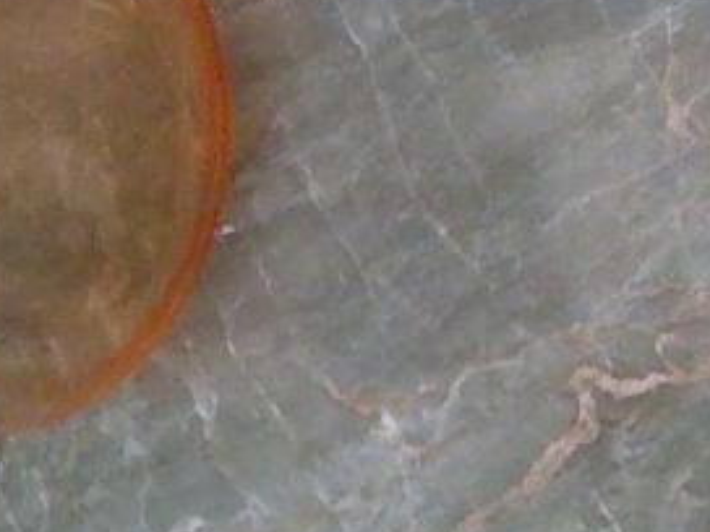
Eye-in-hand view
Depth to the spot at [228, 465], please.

That's 18.2 centimeters.

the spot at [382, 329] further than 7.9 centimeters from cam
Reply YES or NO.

YES

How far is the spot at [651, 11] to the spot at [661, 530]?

~7.8 centimeters

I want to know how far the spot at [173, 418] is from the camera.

Roughly 18.7 centimeters from the viewpoint.

